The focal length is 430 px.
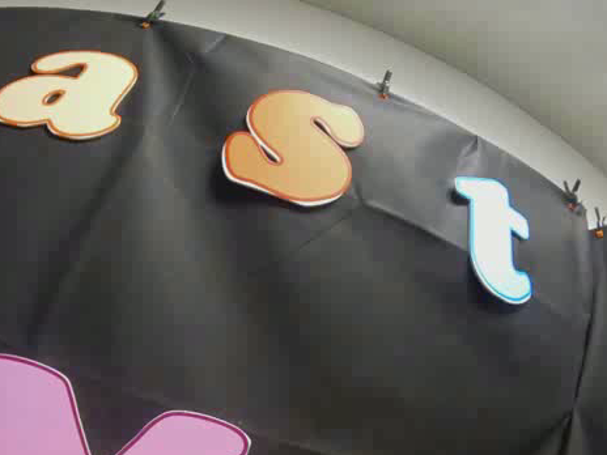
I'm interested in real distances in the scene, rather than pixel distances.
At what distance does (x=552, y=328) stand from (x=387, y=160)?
498mm

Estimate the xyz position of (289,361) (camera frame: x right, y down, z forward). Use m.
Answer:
(-0.017, 0.204, 0.538)

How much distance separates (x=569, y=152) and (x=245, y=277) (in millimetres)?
3144

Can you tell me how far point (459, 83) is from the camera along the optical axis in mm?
2440

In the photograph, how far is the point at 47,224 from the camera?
0.504 metres

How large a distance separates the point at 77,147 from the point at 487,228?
740 millimetres

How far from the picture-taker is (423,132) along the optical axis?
3.018 ft

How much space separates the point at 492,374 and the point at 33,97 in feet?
3.140

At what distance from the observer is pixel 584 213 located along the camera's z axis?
40.78 inches

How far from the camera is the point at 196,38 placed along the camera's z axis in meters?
0.838

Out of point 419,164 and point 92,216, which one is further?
point 419,164

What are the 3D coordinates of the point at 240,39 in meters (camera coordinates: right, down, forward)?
(-0.129, -0.521, 0.908)

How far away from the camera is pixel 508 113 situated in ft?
8.462

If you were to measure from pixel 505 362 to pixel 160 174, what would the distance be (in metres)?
0.675

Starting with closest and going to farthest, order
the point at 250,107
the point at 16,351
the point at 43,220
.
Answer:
1. the point at 16,351
2. the point at 43,220
3. the point at 250,107

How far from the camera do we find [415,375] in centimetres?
58.5

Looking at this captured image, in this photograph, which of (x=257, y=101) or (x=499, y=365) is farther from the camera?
(x=257, y=101)

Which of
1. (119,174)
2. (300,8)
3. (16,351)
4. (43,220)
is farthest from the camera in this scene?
(300,8)

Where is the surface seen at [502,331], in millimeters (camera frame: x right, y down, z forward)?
(364, 188, 672)

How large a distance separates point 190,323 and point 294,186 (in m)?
0.299

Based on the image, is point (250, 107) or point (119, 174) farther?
point (250, 107)

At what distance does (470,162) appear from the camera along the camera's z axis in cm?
91.1

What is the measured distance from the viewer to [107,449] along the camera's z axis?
40.5 cm
